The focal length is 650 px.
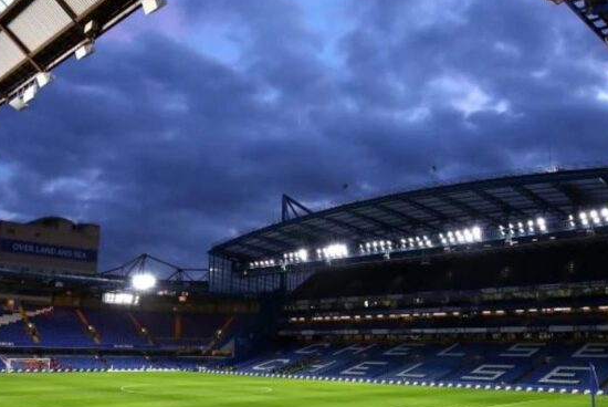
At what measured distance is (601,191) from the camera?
58369 mm

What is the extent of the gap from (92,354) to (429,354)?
39700mm

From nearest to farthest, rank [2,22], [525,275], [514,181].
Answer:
1. [2,22]
2. [514,181]
3. [525,275]

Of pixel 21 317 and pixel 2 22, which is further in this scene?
pixel 21 317

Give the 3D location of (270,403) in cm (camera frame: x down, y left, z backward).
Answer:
(1289, 220, -4338)

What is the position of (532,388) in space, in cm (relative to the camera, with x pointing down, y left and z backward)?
(1489, -1851, -5401)

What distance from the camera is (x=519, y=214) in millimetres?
66729

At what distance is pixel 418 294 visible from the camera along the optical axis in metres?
78.2

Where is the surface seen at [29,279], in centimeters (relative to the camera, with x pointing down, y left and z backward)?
(872, 3216, -7674)

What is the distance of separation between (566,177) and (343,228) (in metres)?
27.8

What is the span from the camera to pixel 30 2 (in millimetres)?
15791

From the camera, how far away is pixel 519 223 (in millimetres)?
66117

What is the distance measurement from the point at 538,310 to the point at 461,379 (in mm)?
15886

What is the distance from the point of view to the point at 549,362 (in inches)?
2397

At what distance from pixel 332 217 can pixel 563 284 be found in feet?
82.2

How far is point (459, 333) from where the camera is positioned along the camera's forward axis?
7607 cm

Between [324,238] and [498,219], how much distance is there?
21257mm

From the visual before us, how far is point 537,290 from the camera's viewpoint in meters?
70.1

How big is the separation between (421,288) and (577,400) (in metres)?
34.2

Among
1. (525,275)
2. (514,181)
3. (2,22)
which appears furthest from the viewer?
(525,275)

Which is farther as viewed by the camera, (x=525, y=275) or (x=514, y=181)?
(x=525, y=275)

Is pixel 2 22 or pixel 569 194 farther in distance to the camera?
pixel 569 194

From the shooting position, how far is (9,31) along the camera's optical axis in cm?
1702
